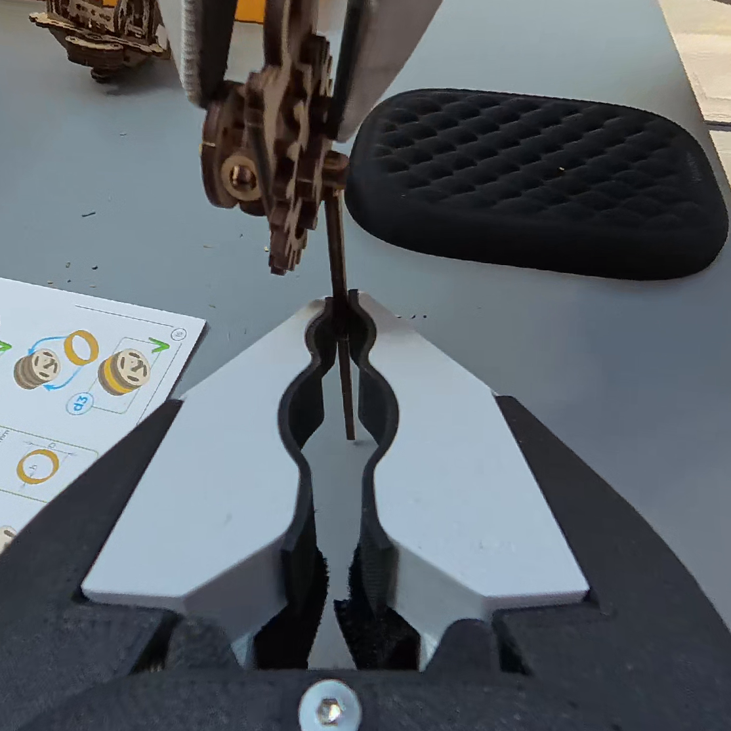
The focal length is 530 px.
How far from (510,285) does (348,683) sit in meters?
0.211

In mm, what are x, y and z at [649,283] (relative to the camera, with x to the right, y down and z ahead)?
(129, -38, 245)

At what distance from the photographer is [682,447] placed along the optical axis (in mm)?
198

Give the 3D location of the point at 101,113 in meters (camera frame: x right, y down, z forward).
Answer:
(-0.163, -0.156, 0.313)

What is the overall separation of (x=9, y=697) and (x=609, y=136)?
0.321 meters

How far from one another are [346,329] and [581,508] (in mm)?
70

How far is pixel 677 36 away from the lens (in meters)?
2.040

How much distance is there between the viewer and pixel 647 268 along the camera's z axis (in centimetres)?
24.0

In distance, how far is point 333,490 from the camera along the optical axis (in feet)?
0.602

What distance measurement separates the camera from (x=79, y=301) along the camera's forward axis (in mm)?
227

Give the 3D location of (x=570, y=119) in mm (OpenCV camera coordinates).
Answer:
(111, -135, 288)

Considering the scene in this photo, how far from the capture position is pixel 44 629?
0.061 meters

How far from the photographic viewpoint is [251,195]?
9.5cm

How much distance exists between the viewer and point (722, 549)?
178 millimetres

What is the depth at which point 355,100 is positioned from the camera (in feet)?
0.298
